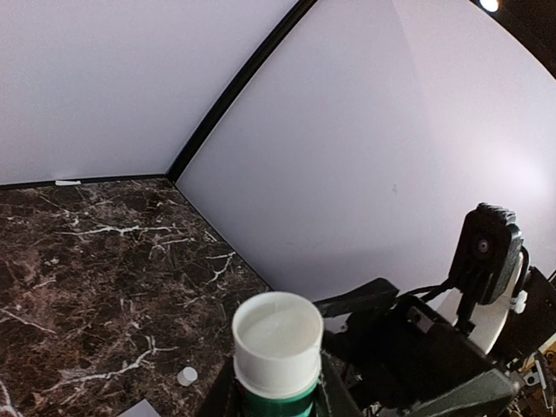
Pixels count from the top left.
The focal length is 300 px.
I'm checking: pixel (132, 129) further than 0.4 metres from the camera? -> Yes.
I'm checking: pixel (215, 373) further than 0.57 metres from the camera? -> No.
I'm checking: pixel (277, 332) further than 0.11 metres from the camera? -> No.
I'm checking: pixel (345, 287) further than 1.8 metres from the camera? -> No.
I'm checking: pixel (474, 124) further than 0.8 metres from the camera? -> No.
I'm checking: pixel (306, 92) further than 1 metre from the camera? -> No.
